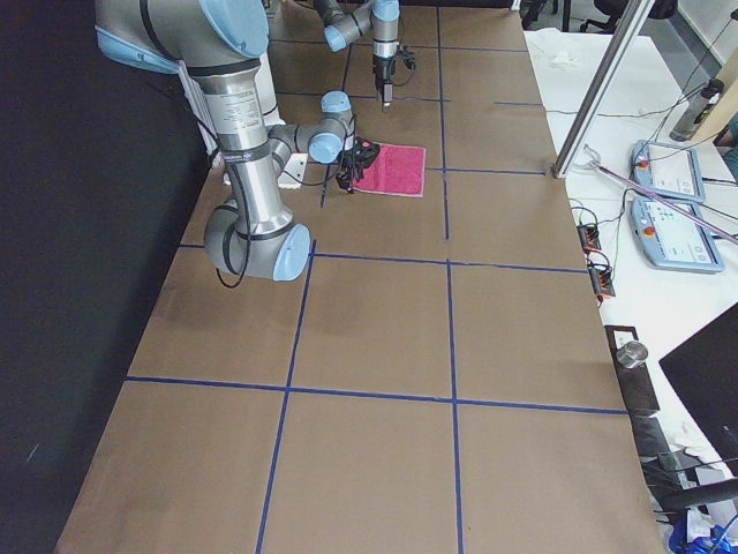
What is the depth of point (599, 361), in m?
1.063
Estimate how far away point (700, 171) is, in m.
1.587
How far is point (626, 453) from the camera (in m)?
0.941
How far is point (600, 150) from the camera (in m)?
1.685
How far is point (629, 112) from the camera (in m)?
1.823
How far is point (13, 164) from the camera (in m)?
0.745
